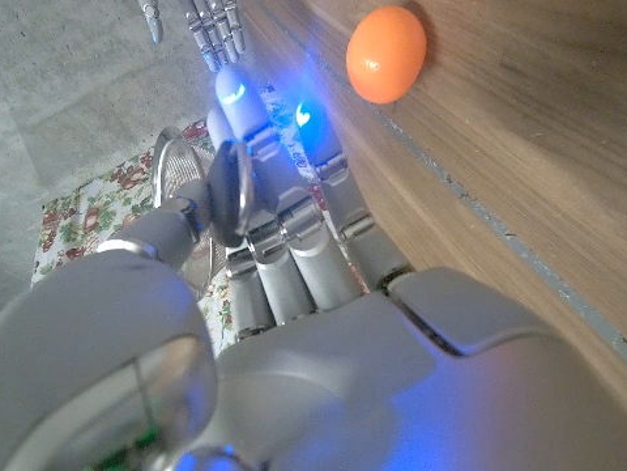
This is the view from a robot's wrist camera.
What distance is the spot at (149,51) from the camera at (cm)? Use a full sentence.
The estimated depth of the spot at (149,51) from the camera is 84.5 centimeters.
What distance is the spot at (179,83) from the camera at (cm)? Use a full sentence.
The estimated depth of the spot at (179,83) from the camera is 93.4 centimeters.
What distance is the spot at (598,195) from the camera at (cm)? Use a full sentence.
The estimated depth of the spot at (598,195) from the camera is 21.7 centimeters.
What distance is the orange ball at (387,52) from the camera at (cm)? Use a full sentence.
The estimated depth of the orange ball at (387,52) from the camera is 26.7 centimeters.
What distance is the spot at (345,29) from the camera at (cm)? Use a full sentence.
The estimated depth of the spot at (345,29) from the camera is 41.4 centimeters.
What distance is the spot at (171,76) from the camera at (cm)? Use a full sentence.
The estimated depth of the spot at (171,76) from the camera is 91.0 centimeters.
